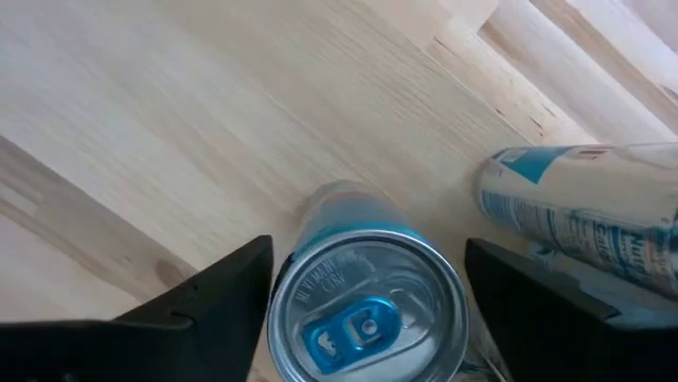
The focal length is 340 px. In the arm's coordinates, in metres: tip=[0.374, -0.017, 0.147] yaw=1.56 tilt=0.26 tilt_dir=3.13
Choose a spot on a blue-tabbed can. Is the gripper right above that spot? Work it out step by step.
Blue-tabbed can: at (364, 308)
Spot straight below the gripper: (378, 249)
Offset right in the picture ≈ -0.005 m
Offset up in the picture ≈ -0.009 m
Picture right, in the arm's axes = (cos(yaw), sin(yaw)) = (cos(1.56), sin(1.56)) = (0.011, 1.000)
Picture up, in the arm's axes = (-sin(yaw), cos(yaw)) = (-1.000, 0.011)
Move = offset right * picture right + offset up * picture up = -0.005 * (0.011, 1.000) + (-0.009) * (-1.000, 0.011) = (0.009, -0.005) m
New position = tip + move = (0.374, -0.017) + (0.009, -0.005) = (0.383, -0.022) m
Length of the move = sqrt(0.009^2 + (-0.005)^2) = 0.010 m
Lined up (within 0.02 m)? 0.010 < 0.02, so yes
